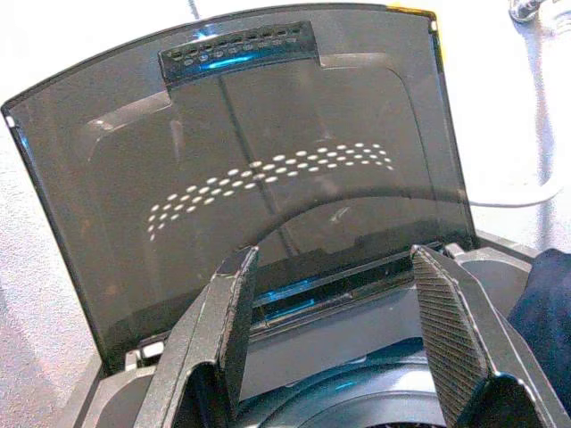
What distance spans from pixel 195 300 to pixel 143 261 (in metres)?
0.314

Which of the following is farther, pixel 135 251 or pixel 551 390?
pixel 135 251

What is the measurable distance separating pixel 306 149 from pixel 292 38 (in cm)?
10.8

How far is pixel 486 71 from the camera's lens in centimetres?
59.9

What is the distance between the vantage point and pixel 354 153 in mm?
389

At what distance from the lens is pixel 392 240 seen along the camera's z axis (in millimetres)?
417

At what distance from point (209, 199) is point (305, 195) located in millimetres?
101

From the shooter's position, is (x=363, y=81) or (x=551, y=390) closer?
(x=551, y=390)

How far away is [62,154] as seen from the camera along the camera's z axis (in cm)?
34.7

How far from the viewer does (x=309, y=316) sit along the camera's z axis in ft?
1.310

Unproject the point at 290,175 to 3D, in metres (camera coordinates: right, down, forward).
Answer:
(0.003, -0.039, 0.380)

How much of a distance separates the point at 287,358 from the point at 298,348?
16 mm

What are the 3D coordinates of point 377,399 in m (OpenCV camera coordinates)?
(0.124, 0.259, 0.495)

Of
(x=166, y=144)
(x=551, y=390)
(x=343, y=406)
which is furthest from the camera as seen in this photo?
(x=343, y=406)

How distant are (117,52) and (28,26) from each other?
17.6 centimetres

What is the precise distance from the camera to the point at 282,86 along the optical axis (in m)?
0.361

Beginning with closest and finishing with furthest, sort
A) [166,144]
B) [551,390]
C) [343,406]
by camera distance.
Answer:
[551,390] → [166,144] → [343,406]

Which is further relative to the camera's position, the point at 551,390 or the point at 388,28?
the point at 388,28

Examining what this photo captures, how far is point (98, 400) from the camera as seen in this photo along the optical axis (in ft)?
1.047

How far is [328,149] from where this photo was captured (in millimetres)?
382

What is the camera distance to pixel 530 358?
6.7 cm

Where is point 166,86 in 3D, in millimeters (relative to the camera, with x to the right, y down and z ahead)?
(-116, -121, 344)

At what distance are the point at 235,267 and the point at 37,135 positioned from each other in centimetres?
35.0
